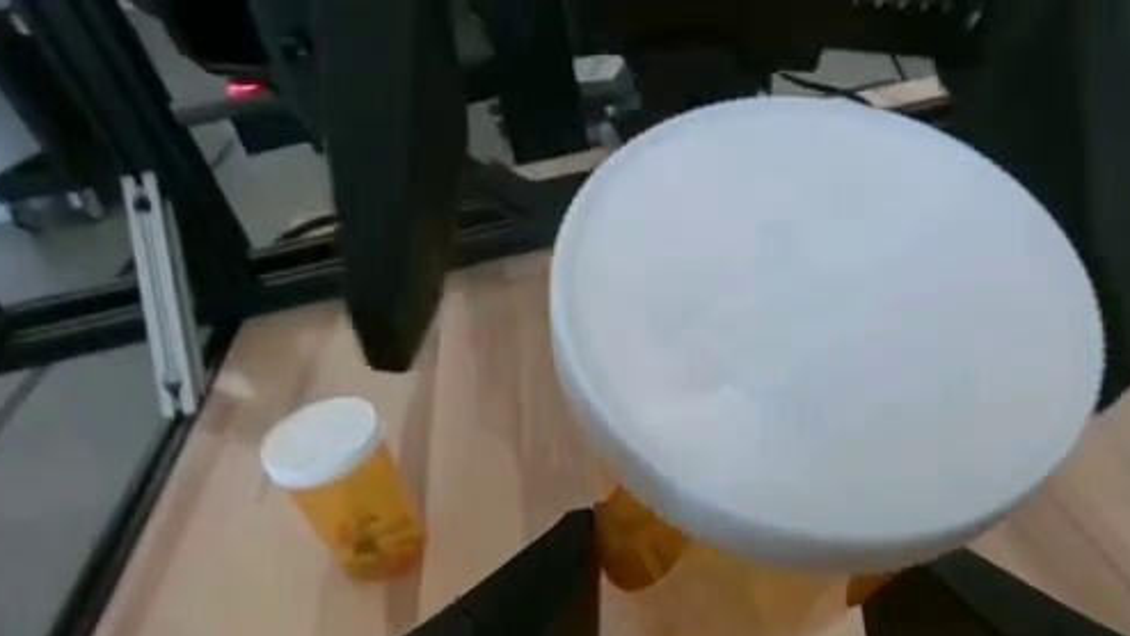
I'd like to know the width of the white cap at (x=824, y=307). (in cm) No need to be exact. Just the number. 5
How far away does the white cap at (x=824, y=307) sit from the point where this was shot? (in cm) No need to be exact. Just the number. 6
